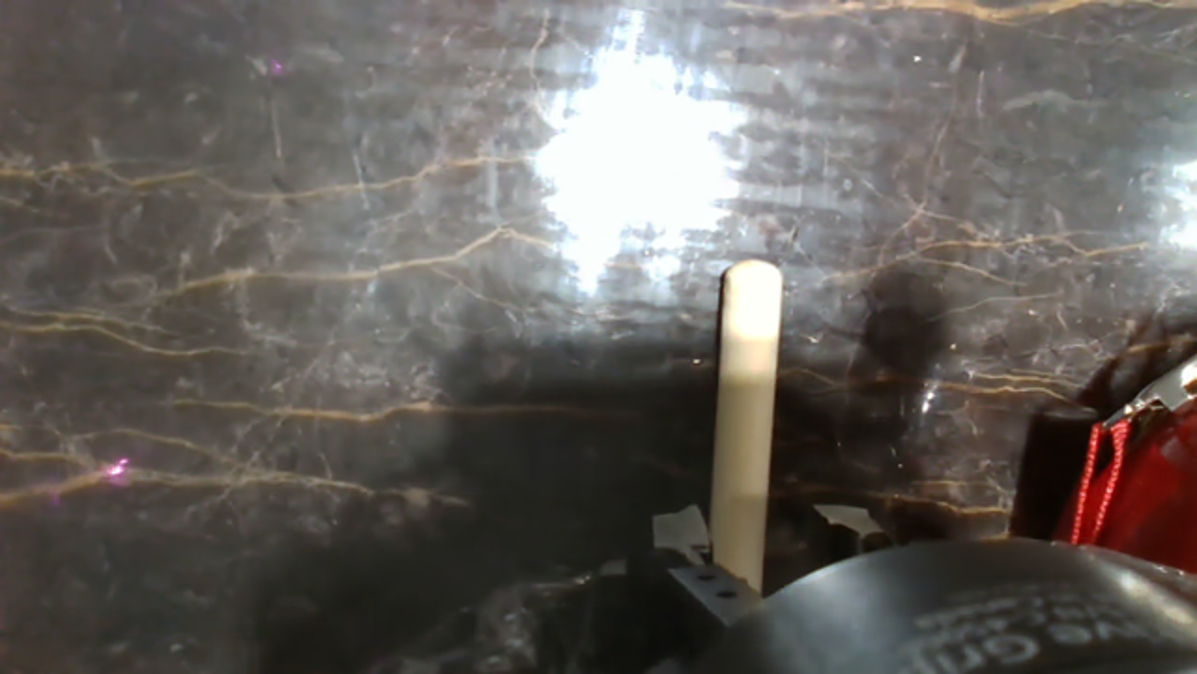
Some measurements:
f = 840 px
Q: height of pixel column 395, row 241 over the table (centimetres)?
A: 0.0 cm.
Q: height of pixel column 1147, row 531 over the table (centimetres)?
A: 4.6 cm.
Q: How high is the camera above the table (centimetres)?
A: 23.1 cm.
